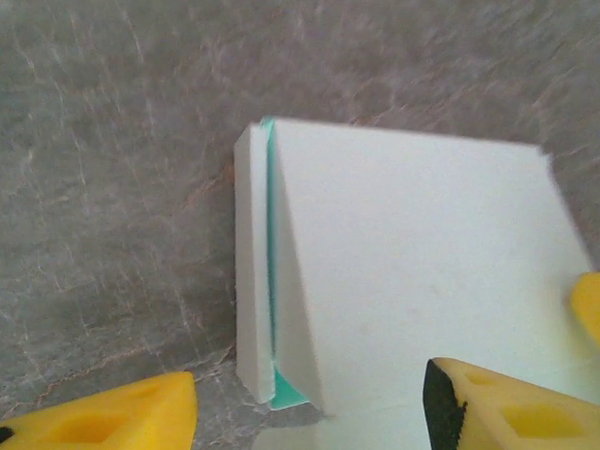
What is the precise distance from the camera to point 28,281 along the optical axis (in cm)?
15.3

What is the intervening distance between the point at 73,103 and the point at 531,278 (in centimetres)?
19.8

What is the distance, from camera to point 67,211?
160mm

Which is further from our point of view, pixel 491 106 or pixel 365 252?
pixel 491 106

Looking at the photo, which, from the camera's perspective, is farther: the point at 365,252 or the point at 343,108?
the point at 343,108

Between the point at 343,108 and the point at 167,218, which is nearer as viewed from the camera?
the point at 167,218

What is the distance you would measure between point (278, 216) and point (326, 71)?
10.1cm

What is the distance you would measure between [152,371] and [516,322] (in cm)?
14.7

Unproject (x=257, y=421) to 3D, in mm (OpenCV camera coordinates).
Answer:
(-19, 90, 184)

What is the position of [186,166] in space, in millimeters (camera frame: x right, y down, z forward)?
(-50, -25, 178)

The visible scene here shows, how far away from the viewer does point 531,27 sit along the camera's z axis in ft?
0.88

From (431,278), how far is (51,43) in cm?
17.2

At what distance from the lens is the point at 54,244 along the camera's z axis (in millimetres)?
157

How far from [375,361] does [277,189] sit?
0.07 m

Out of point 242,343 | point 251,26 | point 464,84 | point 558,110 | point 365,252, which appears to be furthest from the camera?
point 558,110

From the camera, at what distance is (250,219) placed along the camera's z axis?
0.497ft

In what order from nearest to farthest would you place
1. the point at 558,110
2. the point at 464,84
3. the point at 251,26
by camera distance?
the point at 251,26 → the point at 464,84 → the point at 558,110

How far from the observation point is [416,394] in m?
0.13

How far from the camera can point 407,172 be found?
0.16 meters

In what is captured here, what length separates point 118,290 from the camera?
165 millimetres

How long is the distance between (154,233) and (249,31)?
10.5 cm

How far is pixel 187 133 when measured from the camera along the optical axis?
17.9 cm

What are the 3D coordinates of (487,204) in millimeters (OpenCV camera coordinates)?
(81, -9, 173)
